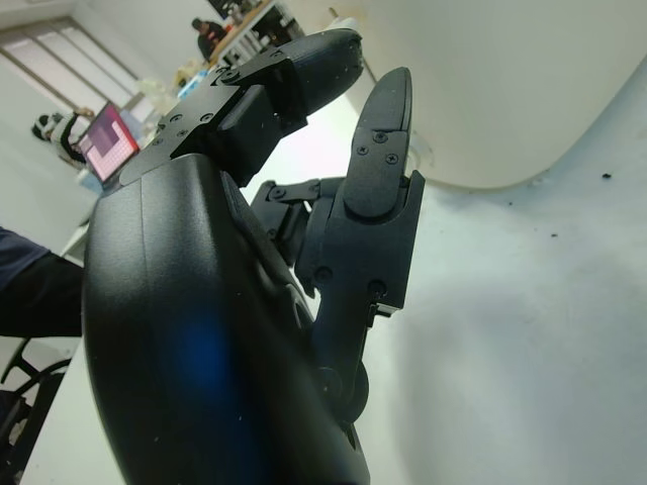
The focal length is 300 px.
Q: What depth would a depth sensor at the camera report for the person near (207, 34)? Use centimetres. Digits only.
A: 156.3
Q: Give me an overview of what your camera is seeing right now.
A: My black, jointed fingers fill much of the view, over a white surface with a large, smooth pale object near the top right. The view is tilted, and in the background to the left there are people, an open laptop with a pinkish-red screen and a cluttered table in a bright room.
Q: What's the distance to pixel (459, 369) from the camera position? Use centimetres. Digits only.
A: 7.9
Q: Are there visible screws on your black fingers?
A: Yes, there are.
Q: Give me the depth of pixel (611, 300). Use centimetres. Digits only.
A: 6.7
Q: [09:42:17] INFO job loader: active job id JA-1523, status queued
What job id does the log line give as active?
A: The active job id is JA-1523.
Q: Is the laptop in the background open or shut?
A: It's open.
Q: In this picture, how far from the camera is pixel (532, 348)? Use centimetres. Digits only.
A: 7.2
